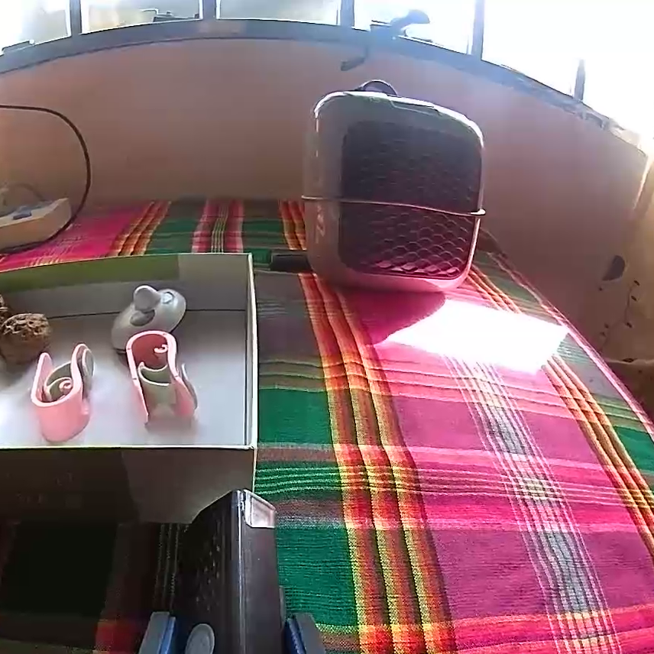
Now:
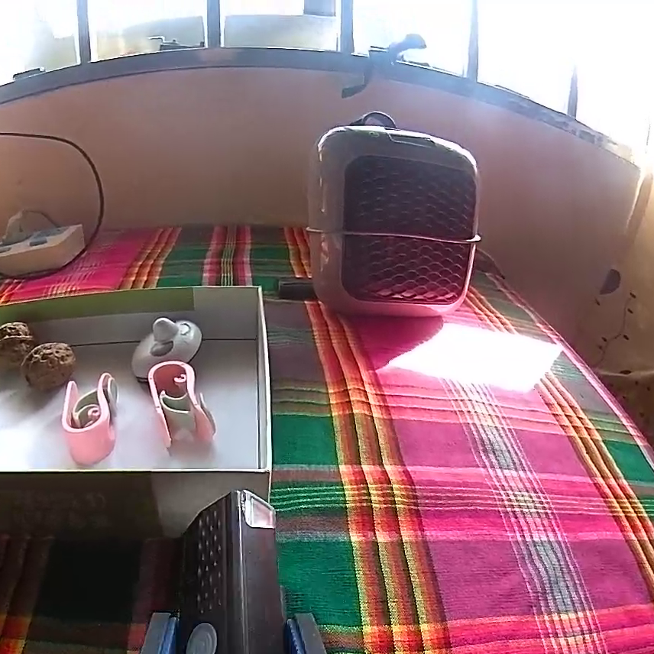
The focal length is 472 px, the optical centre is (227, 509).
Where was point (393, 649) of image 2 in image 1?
[392, 652]
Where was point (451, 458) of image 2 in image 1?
[456, 440]
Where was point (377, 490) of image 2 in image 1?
[376, 473]
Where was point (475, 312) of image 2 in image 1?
[478, 290]
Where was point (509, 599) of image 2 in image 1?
[519, 596]
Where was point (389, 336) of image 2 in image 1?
[388, 310]
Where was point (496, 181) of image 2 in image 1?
[501, 158]
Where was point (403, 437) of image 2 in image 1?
[404, 415]
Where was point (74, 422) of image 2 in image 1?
[45, 396]
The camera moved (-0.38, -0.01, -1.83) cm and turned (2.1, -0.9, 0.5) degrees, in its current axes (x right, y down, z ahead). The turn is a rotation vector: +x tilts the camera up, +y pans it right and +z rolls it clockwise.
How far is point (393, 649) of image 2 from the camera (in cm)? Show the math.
Match in image 1: (392, 652)
Lens distortion: too large to triangulate
Depth ≈ 14.0 cm
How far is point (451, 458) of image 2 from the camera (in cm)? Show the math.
Match in image 1: (456, 440)
Lens distortion: too large to triangulate
Depth ≈ 19.9 cm
